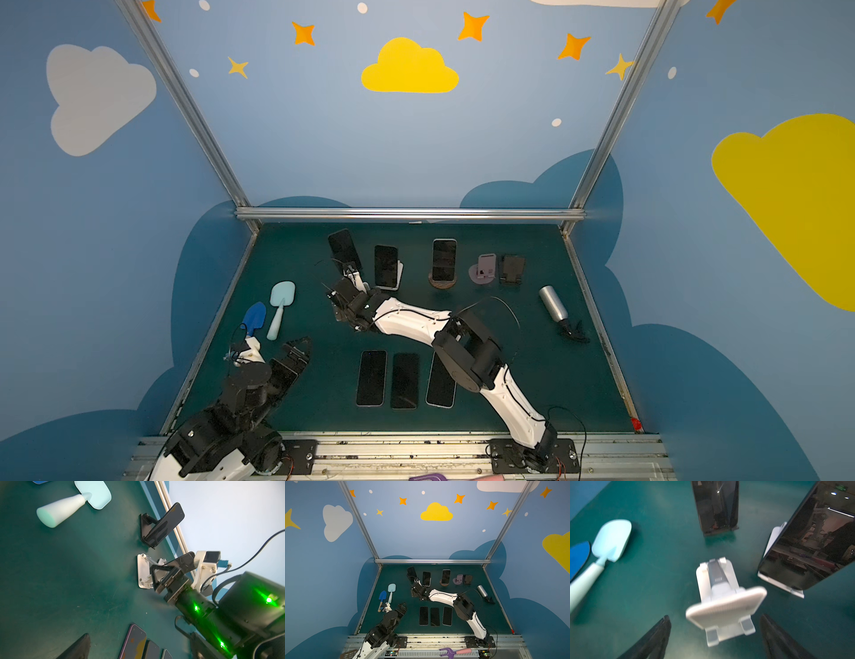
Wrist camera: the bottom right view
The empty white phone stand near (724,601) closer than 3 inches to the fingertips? yes
